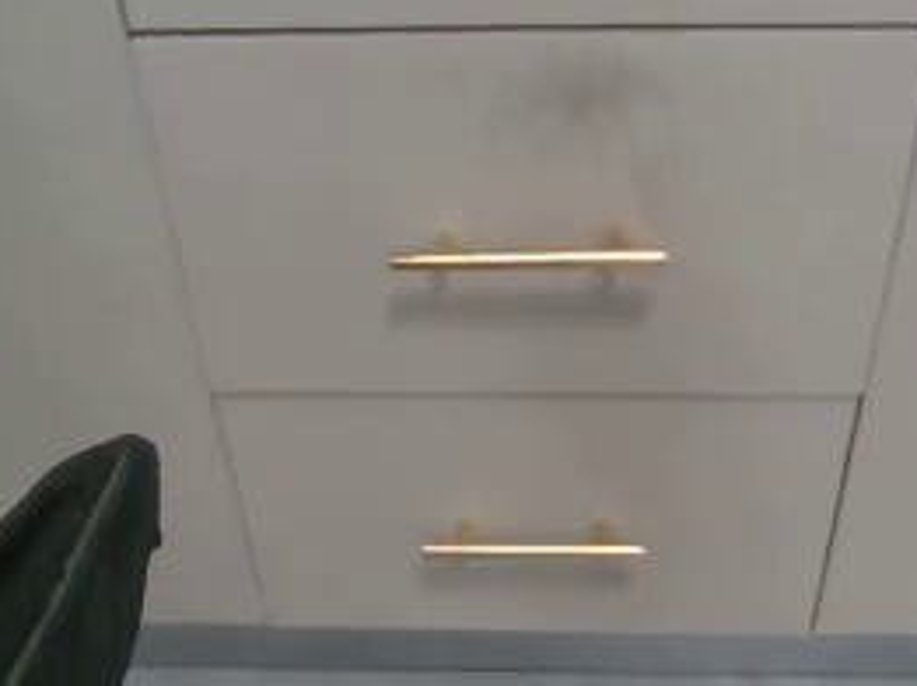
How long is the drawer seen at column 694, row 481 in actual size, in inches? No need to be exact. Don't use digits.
Fifteen inches
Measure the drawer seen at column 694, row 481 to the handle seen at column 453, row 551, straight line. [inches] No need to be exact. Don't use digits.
Six inches
